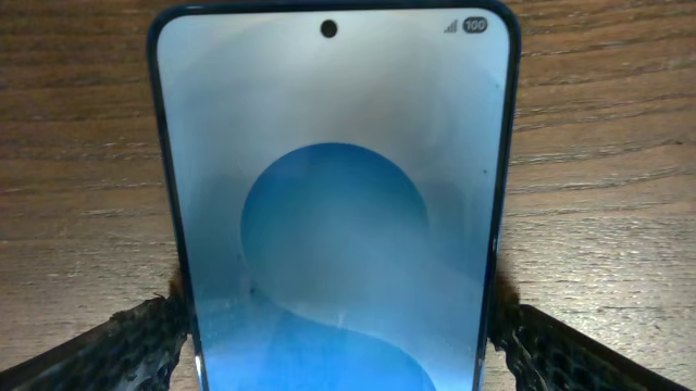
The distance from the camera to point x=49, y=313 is 10.3 centimetres.
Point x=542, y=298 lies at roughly 9.9 centimetres from the camera.
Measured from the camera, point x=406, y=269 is 8.8 centimetres away.
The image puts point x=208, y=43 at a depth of 7.4 centimetres.
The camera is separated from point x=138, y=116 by 8.7 centimetres.
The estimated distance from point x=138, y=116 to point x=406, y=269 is 7.6 centimetres.
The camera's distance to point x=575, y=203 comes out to 9.2 centimetres.
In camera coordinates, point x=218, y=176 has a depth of 8.2 centimetres.
